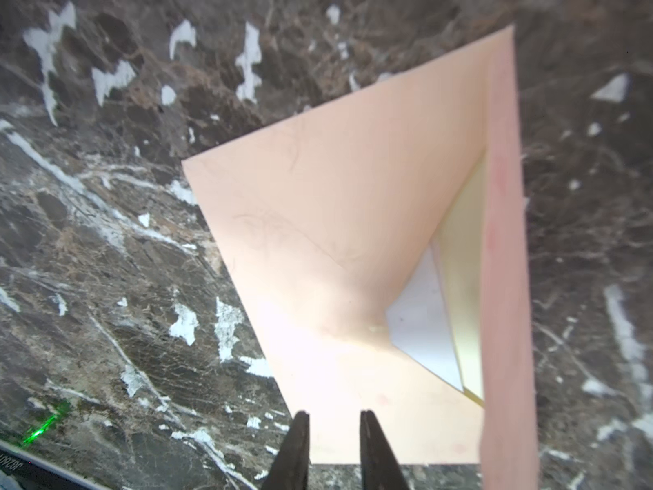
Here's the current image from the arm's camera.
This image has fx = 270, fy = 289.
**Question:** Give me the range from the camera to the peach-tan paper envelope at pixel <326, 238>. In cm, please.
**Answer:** Around 10.4 cm.

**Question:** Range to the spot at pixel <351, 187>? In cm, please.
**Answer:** Around 9.5 cm.

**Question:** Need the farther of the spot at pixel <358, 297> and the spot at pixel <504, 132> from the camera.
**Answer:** The spot at pixel <358, 297>.

